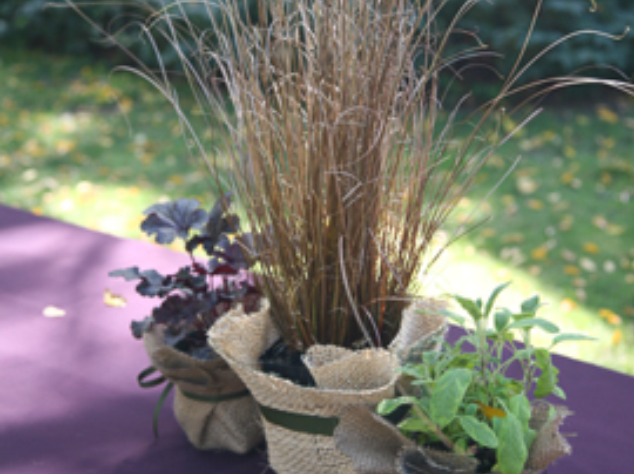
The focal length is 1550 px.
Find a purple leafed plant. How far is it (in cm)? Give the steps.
Pixel: (196, 278)
Edges: (181, 350), (219, 198)
Size in the image = √((219 - 181)² + (350 - 198)²) = 157 px
Actual size ≈ 12.9 cm
Depth = focal length · actual size / size in the image = 1550 · 12.9 / 157 = 127.4 cm
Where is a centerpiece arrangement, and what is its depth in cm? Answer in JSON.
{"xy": [355, 97], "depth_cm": 120.1}
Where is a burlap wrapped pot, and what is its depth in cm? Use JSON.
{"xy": [315, 409], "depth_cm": 116.3}
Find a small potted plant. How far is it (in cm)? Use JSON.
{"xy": [473, 428], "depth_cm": 110.2}
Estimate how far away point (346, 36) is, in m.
1.202
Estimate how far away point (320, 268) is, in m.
1.210
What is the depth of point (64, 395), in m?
1.336
